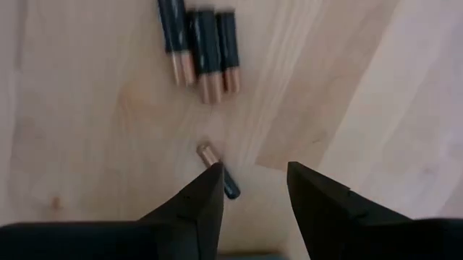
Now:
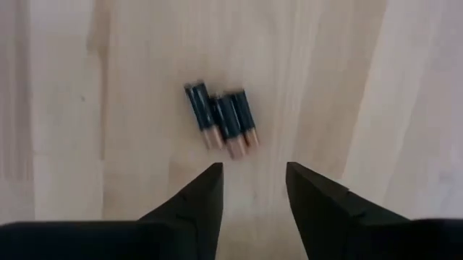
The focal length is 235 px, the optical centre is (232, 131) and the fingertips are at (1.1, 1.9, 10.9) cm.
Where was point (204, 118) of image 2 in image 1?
[174, 35]
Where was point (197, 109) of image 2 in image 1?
[166, 20]
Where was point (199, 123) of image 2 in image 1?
[166, 41]
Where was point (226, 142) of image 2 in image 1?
[199, 78]
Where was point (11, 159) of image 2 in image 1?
out of view
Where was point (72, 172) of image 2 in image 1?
out of view
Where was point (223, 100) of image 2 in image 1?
[205, 17]
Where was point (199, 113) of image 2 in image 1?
[168, 26]
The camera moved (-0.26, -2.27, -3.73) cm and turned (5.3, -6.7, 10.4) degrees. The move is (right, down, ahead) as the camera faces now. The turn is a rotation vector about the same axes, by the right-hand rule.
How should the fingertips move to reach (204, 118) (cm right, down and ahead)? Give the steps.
Same point in image 1: (174, 35)
Lens distortion: small
Without the rotation = (174, 35) rotated by (-5.3, 6.7, -10.4) degrees = (190, 70)
Parallax in y = 70 - 118 = -48 px
Pixels from centre = 70 - 131 = -61 px
Depth = (focal length × move down - pixels from centre × move ahead) / parallax = (235 × (-2.27) - (-61) × (-3.73)) / (-48) = (-533.45 - 227.53) / (-48) = -760.98 / (-48) = 15.9 cm
Right of the camera = (x - centre x) × depth / focal length = (204 - 232) × 15.9 / 235 = -1.9 cm
Down from the camera = (y - centre y) × depth / focal length = (118 - 131) × 15.9 / 235 = -0.9 cm
Offset = (right, down, depth) - fingertips = (-1.9, -0.9, 15.9) - (1.1, 1.9, 10.9) = (-3.0, -2.8, 5.0) cm
If I closed now, would that point be between the fingertips? no
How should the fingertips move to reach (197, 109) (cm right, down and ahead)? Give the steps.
Same point in image 1: (166, 20)
Lens distortion: small
Without the rotation = (166, 20) rotated by (-5.3, 6.7, -10.4) degrees = (181, 58)
Parallax in y = 58 - 109 = -51 px
Pixels from centre = 58 - 131 = -73 px
Depth = (focal length × move down - pixels from centre × move ahead) / parallax = (235 × (-2.27) - (-73) × (-3.73)) / (-51) = (-533.45 - 272.29) / (-51) = -805.74 / (-51) = 15.8 cm
Right of the camera = (x - centre x) × depth / focal length = (197 - 232) × 15.8 / 235 = -2.4 cm
Down from the camera = (y - centre y) × depth / focal length = (109 - 131) × 15.8 / 235 = -1.5 cm
Offset = (right, down, depth) - fingertips = (-2.4, -1.5, 15.8) - (1.1, 1.9, 10.9) = (-3.5, -3.4, 4.9) cm
If I closed now, would that point be between the fingertips? no
